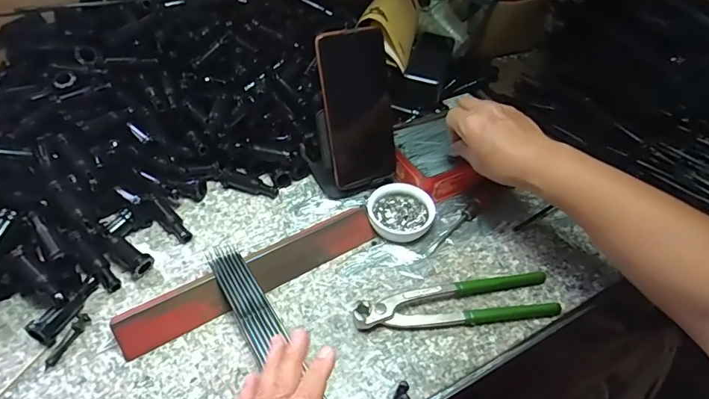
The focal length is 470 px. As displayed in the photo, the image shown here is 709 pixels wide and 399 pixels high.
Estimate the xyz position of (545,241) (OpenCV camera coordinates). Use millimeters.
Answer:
(218, 48, 525)

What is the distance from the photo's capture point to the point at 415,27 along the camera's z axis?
2.648 ft

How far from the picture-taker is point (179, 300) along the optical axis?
434 mm

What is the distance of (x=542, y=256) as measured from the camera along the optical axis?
50.8cm

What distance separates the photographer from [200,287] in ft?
1.451

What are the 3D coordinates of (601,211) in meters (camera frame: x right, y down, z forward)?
(0.204, 0.010, 0.379)

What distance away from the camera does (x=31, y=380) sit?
399mm

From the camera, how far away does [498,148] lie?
448mm

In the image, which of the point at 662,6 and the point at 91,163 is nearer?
the point at 91,163

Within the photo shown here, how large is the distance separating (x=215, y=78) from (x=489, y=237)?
381 millimetres

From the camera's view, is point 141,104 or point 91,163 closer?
point 91,163

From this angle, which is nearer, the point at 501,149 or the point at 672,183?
the point at 501,149

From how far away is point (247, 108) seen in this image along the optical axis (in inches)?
22.61

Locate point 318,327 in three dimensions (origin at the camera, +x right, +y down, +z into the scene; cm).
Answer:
(-3.4, 12.0, 43.9)

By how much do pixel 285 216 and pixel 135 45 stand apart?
29.1 cm

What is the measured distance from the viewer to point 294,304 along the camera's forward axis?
45.6 centimetres

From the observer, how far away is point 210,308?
441 mm

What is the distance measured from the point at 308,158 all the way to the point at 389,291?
20.9cm

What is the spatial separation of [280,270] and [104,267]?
0.167 m

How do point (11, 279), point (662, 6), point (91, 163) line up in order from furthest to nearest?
1. point (662, 6)
2. point (91, 163)
3. point (11, 279)

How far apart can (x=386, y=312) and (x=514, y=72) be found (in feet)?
1.679

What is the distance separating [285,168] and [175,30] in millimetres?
224

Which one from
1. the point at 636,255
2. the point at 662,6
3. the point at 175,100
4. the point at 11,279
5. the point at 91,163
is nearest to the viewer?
the point at 636,255
